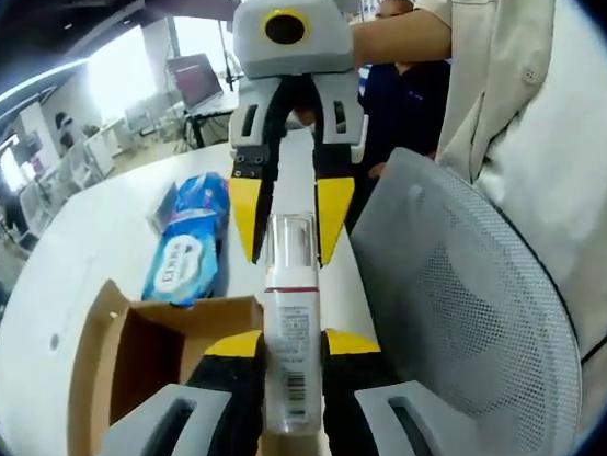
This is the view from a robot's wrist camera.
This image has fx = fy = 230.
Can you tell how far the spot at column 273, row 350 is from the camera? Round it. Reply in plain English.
The camera is separated from the spot at column 273, row 350 by 10 centimetres.
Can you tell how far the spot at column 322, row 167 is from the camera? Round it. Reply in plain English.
The camera is separated from the spot at column 322, row 167 by 12 centimetres.
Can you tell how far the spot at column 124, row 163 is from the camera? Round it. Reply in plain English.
The camera is separated from the spot at column 124, row 163 by 294 centimetres.
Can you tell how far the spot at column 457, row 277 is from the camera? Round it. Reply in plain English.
The camera is separated from the spot at column 457, row 277 by 20 centimetres.
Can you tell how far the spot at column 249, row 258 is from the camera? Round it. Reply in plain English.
The camera is separated from the spot at column 249, row 258 by 13 centimetres.
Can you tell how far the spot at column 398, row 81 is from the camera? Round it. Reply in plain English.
The camera is separated from the spot at column 398, row 81 by 68 centimetres.
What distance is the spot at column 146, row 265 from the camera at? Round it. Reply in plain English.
The photo places the spot at column 146, row 265 at a depth of 35 centimetres.
